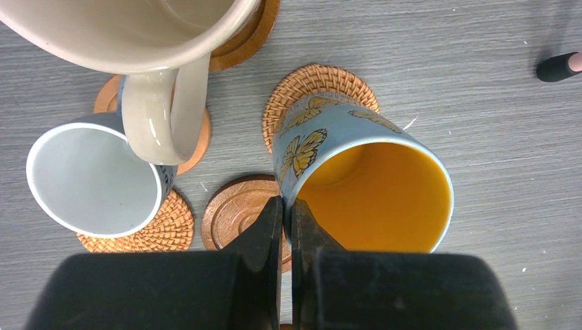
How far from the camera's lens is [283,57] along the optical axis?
0.228m

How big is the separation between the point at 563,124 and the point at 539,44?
3.25 inches

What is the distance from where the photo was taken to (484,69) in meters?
0.243

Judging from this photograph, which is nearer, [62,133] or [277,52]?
[62,133]

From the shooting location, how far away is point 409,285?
0.031 meters

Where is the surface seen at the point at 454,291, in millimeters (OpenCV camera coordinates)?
(17, 13, 31)

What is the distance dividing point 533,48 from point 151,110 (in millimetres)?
292

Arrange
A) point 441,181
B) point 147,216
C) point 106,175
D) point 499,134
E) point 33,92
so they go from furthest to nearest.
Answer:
point 499,134
point 33,92
point 106,175
point 147,216
point 441,181

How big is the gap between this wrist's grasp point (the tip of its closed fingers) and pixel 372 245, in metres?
0.063

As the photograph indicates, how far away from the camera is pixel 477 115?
0.849 ft

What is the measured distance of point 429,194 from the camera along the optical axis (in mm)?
157

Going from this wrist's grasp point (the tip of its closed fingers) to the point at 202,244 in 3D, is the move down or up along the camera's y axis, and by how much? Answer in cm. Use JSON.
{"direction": "down", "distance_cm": 5.9}

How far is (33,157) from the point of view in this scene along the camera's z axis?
0.492 ft

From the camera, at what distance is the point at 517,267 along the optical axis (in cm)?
33.7

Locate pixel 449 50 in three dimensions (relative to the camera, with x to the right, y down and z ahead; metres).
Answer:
(0.127, -0.092, 0.235)

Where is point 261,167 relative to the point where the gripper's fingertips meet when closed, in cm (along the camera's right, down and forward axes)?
(-2.3, -1.7, 11.4)

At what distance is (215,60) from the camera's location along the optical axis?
0.215 meters

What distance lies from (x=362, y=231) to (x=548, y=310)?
362mm

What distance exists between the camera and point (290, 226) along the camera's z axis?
0.334ft

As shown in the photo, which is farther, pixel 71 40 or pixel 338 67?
pixel 338 67

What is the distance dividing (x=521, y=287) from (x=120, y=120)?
44.7cm

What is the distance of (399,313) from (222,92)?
228 mm

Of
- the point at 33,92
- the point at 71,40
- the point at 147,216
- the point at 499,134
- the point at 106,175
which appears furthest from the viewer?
the point at 499,134

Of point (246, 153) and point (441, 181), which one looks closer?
point (441, 181)

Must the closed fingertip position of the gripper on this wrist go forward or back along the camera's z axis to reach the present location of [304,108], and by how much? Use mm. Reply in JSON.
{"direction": "forward", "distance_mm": 43}

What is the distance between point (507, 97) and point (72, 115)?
1.190 ft

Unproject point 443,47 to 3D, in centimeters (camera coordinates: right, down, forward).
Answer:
(12.1, -9.4, 23.4)
